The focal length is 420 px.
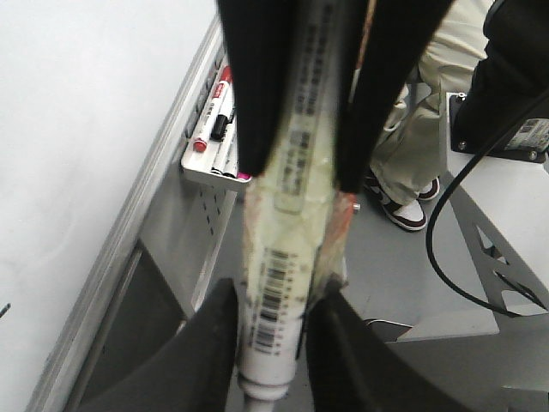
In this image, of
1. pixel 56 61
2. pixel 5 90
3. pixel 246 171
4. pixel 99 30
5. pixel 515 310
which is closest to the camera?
pixel 246 171

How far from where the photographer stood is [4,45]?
238 millimetres

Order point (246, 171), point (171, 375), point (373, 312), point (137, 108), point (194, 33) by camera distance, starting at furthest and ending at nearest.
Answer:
point (373, 312)
point (194, 33)
point (137, 108)
point (246, 171)
point (171, 375)

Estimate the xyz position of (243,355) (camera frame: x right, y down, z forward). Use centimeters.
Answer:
(-0.7, 3.8, 9.7)

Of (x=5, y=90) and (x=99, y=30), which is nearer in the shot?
(x=5, y=90)

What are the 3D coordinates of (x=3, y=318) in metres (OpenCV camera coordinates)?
(-0.143, 0.069, 0.225)

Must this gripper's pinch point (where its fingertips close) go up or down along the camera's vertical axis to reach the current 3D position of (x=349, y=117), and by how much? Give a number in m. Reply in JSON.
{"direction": "up", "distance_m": 0.047}

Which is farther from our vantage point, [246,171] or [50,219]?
[50,219]

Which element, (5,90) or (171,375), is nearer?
(171,375)

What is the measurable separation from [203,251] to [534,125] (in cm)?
48.0

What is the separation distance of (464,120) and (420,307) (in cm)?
81.1

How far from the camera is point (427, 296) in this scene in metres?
1.146

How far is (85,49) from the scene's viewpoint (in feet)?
0.923

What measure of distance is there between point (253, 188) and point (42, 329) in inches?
8.27

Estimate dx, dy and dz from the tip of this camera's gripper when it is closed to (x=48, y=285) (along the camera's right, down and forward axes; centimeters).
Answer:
(-13.0, 2.3, 13.0)

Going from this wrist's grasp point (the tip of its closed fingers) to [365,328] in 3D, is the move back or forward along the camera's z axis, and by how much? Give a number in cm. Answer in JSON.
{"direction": "back", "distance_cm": 3.0}

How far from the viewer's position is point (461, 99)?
0.469 meters

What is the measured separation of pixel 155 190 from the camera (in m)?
0.315

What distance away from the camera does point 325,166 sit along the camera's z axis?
8.6 centimetres

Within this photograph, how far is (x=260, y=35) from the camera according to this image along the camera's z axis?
0.246 feet

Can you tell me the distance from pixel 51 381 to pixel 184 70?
24.7 centimetres

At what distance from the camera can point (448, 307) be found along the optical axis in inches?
44.56

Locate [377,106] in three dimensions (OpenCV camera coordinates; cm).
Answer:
(1.9, -1.5, 7.9)

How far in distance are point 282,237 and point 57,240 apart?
21.2 centimetres

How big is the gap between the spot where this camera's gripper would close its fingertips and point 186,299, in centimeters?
51.1

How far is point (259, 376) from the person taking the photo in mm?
95

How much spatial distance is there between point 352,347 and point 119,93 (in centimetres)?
27.3
